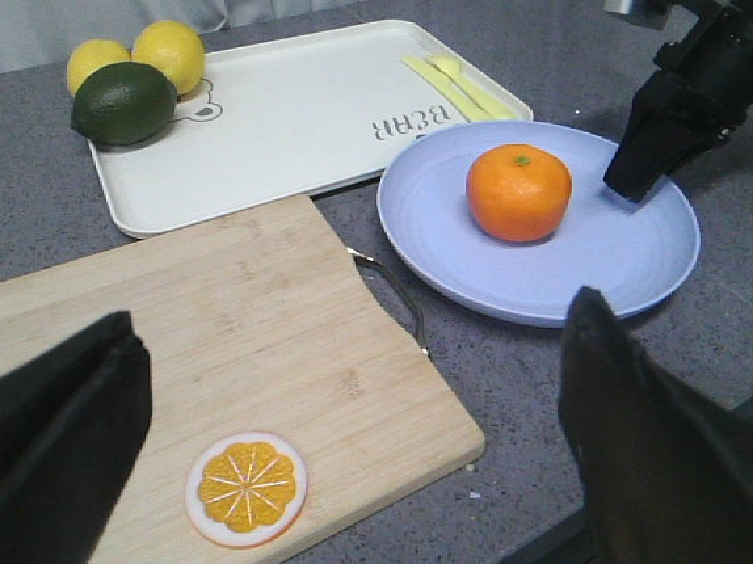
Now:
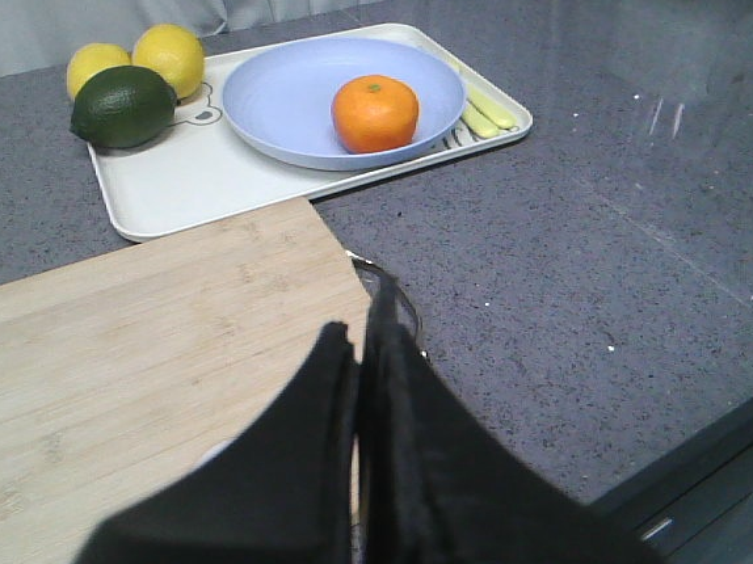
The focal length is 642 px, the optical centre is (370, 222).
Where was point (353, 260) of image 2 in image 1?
[354, 257]
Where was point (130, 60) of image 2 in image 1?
[130, 57]
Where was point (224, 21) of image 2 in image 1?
[225, 18]
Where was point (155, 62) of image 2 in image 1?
[155, 58]
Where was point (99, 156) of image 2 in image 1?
[99, 153]
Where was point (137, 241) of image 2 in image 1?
[138, 238]
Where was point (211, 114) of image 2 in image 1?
[212, 111]
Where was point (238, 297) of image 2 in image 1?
[238, 294]
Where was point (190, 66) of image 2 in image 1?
[190, 62]
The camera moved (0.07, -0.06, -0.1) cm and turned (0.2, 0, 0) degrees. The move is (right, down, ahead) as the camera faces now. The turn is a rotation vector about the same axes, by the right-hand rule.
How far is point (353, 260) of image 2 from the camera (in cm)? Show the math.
In image 1: (354, 257)
Lens distortion: small
Without the rotation = (354, 257) rotated by (-0.2, 0, 0) degrees = (354, 259)
Disparity in x = 354 - 353 = 1 px, too small to triangulate
Depth ~ 45.8 cm
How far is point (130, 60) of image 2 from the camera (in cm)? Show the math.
In image 1: (130, 57)
Lens distortion: small
Without the rotation = (130, 57) rotated by (-0.2, 0, 0) degrees = (130, 59)
Disparity in y = 59 - 60 = -1 px, too small to triangulate
Depth ~ 60.7 cm
